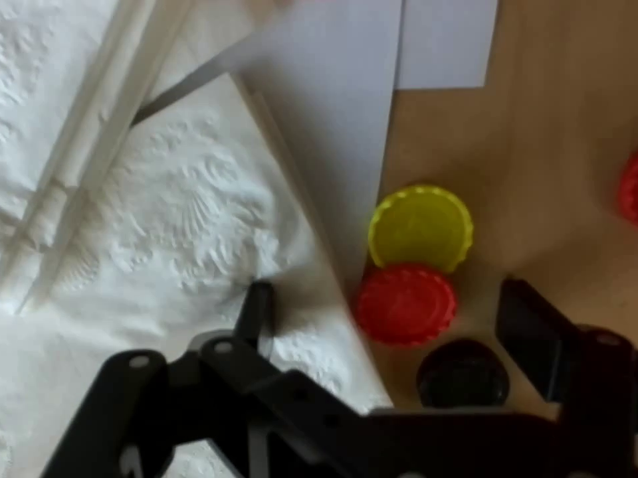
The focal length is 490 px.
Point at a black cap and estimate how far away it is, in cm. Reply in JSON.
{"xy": [462, 373], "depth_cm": 16.6}
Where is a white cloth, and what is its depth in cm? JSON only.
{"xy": [187, 226], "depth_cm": 14.0}
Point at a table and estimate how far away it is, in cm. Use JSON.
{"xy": [572, 80], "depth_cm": 13.5}
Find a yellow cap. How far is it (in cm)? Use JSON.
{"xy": [421, 224], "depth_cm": 14.8}
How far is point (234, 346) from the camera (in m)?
0.12
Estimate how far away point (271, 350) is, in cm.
15.2
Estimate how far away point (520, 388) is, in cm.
17.6
